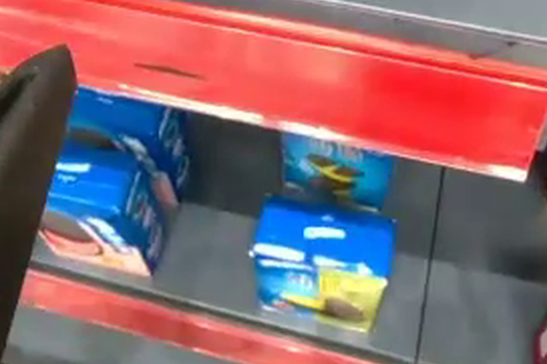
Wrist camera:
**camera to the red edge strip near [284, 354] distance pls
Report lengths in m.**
That's 0.543 meters.

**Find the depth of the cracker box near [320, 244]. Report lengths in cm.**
45.0 centimeters from the camera.

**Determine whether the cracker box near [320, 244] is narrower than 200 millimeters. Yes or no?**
Yes.

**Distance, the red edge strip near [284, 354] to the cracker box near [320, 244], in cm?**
Roughly 14.8 centimeters.

